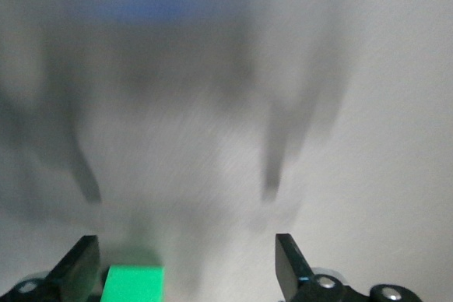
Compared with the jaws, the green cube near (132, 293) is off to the left.
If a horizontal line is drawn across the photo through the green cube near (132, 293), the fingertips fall above it.
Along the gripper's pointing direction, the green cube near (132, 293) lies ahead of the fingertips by 0.7 cm.
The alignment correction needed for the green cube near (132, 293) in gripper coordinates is 3.3 cm to the left and 2.7 cm down.
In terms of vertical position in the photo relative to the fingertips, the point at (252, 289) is further down.
